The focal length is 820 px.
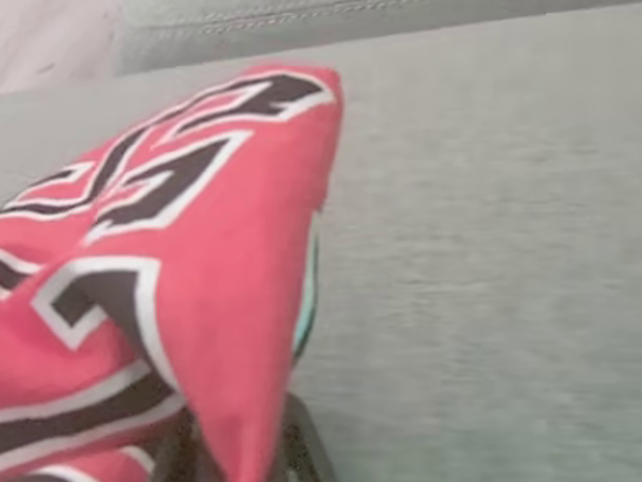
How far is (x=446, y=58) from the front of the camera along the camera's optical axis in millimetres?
304

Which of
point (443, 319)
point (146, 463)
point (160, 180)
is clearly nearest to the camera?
point (146, 463)

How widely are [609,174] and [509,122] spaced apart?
1.56 inches

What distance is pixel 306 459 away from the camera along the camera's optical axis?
8.8cm

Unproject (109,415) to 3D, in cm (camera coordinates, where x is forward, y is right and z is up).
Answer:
(9.5, -2.6, -2.1)

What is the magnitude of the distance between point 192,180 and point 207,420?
0.037 metres

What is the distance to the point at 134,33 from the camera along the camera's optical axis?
54.3 centimetres

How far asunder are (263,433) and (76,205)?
0.061 meters

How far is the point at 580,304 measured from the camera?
18.7 centimetres

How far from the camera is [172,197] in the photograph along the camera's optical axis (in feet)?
0.351

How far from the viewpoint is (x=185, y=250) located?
97mm

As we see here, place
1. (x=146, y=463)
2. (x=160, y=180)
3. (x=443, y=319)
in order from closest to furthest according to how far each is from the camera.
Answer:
(x=146, y=463)
(x=160, y=180)
(x=443, y=319)

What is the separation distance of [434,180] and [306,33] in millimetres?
301

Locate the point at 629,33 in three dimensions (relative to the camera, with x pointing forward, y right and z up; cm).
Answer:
(30.0, 10.3, 6.9)

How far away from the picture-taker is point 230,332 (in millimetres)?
90

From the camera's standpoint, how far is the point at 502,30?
0.316m

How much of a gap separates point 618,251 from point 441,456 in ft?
0.237

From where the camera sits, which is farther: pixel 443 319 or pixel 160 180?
pixel 443 319

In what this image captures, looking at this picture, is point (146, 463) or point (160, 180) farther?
point (160, 180)

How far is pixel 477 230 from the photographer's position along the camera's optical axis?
213mm

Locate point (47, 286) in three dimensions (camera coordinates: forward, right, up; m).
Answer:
(0.099, -0.034, -0.006)

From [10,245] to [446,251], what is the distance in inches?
4.66
